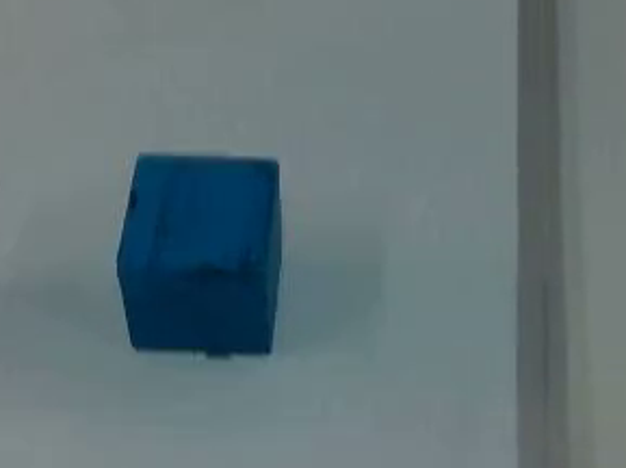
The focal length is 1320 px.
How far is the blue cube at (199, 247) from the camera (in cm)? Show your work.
Physical size ≈ 6.6 cm
Edge pixels: (196, 351), (202, 156)
Apparent size = √((202 − 196)² + (351 − 156)²) = 195 px
Depth = focal length × physical size / apparent size = 1320 × 6.6 / 195 = 44.7 cm
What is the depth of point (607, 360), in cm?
45.3
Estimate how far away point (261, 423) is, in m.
0.44
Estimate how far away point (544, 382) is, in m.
0.44
